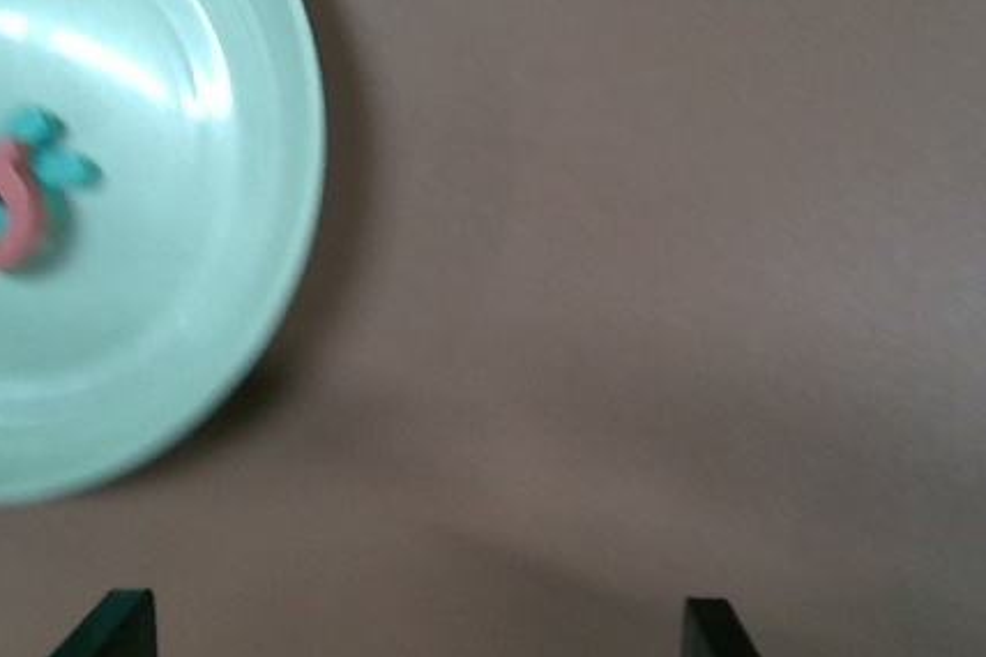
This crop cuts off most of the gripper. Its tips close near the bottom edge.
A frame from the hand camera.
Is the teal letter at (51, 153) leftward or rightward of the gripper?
The teal letter at (51, 153)? left.
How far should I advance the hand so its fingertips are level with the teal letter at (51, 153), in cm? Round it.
Around 10 centimeters to go.
